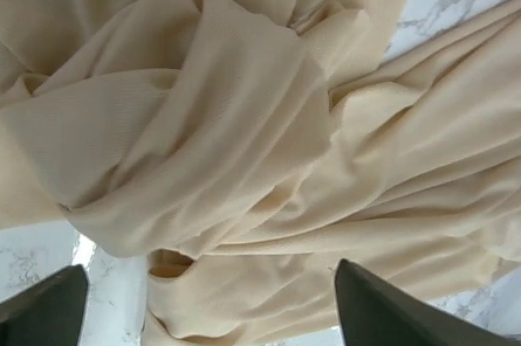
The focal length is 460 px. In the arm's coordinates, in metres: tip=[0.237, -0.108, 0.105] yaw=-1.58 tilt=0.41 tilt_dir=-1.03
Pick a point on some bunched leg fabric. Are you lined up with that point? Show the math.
Bunched leg fabric: pixel (184, 131)
Going straight down, the gripper lands at: (184, 223)
Error right in the image ≈ 0.003 m
Error up in the image ≈ 0.034 m
Image right, in the arm's axes = (cos(yaw), sin(yaw)) = (cos(-1.58), sin(-1.58)) = (-0.009, -1.000)
Image up, in the arm's axes = (-sin(yaw), cos(yaw)) = (1.000, -0.009)
Move = error right × image right + error up × image up = 0.003 × (-0.009, -1.000) + 0.034 × (1.000, -0.009) = (0.034, -0.003) m
New position = tip + move = (0.237, -0.108) + (0.034, -0.003) = (0.271, -0.111) m
Distance to move = √(0.034² + (-0.003)²) = 0.034 m
Lined up (within 0.02 m)? 0.034 ≥ 0.02, so no
